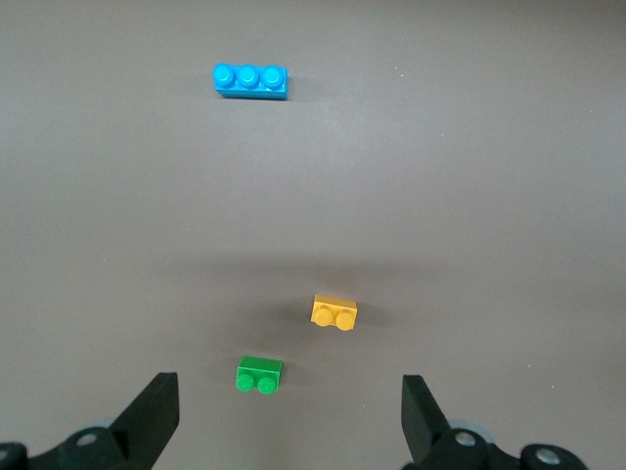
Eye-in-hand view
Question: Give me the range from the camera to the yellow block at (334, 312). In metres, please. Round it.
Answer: Roughly 0.54 m.

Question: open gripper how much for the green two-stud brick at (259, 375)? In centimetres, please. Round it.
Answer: Roughly 6 cm.

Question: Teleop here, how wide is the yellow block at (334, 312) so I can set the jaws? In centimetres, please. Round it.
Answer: Roughly 4 cm.

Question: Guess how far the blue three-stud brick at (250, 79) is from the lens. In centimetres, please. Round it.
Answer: Roughly 49 cm.

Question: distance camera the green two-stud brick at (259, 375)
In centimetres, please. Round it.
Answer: Roughly 55 cm.

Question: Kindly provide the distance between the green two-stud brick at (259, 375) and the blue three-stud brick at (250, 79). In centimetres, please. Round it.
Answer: Roughly 41 cm.

